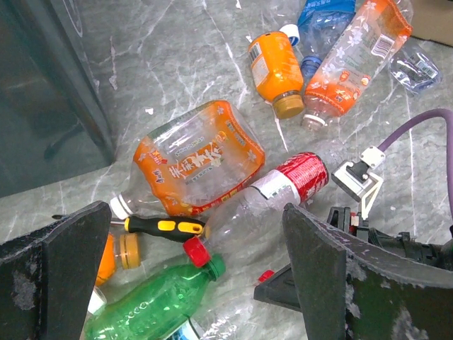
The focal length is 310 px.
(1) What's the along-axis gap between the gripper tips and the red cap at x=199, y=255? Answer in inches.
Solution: 2.2 inches
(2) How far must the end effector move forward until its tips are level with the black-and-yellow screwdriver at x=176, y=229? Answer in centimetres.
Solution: 9.4 centimetres
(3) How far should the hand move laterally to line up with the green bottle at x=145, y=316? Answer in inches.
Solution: left by 2.2 inches
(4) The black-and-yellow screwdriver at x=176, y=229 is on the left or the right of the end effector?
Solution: left
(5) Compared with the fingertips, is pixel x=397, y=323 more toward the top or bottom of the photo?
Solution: bottom
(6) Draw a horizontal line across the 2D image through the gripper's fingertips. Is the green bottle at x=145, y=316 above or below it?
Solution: below
